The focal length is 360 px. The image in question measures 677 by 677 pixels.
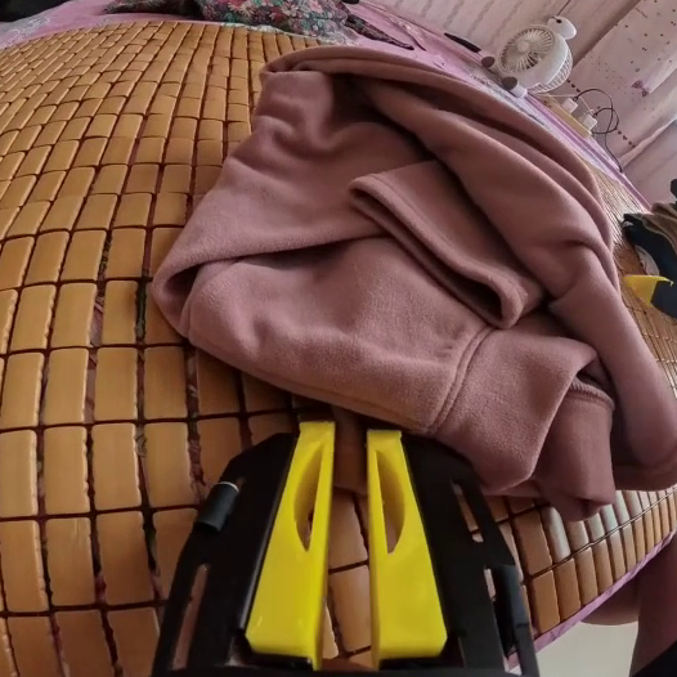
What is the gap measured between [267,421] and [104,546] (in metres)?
0.097

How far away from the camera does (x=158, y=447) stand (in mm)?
151

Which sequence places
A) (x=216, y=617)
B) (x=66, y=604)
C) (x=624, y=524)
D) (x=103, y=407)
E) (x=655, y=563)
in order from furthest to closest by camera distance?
(x=655, y=563) → (x=624, y=524) → (x=103, y=407) → (x=66, y=604) → (x=216, y=617)

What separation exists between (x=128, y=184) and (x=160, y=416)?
17.9 centimetres

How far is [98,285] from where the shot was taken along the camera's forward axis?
0.183 metres

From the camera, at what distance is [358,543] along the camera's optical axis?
15.1 cm

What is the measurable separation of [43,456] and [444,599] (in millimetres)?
174

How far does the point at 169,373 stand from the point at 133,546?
8.4 centimetres

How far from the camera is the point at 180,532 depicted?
0.442 ft

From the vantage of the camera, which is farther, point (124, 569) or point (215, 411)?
point (215, 411)

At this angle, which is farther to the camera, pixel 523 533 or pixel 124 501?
pixel 523 533

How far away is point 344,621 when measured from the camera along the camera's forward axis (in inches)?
5.14

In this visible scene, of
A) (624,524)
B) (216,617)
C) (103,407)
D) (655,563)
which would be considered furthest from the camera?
(655,563)

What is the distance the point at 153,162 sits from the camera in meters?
0.252

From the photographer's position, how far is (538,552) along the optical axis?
0.180 meters

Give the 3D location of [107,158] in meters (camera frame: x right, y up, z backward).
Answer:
(-0.178, 0.150, -0.241)

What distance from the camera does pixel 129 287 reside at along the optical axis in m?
0.188

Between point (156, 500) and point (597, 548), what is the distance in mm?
297

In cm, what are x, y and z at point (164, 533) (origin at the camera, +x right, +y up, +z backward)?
(-7.8, -8.0, -13.2)

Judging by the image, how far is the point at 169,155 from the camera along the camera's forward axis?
261mm

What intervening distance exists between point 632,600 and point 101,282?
67.4cm

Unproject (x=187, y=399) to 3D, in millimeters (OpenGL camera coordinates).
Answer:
(-74, -27, -168)

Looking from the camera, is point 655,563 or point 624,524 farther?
point 655,563
